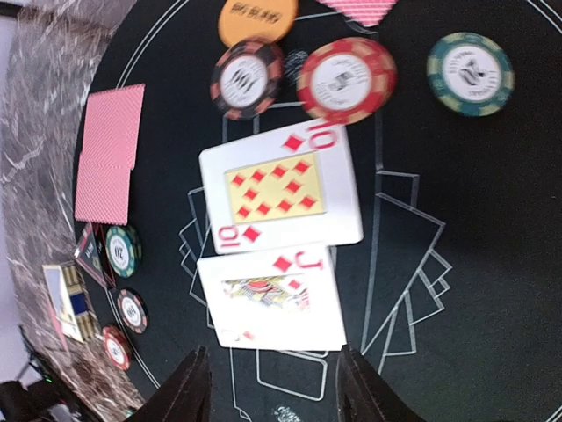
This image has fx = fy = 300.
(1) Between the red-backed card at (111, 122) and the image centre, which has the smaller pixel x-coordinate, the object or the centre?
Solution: the object
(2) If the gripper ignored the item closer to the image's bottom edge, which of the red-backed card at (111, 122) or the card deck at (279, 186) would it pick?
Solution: the red-backed card
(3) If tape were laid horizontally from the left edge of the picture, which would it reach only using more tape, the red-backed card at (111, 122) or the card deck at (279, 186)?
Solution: the card deck
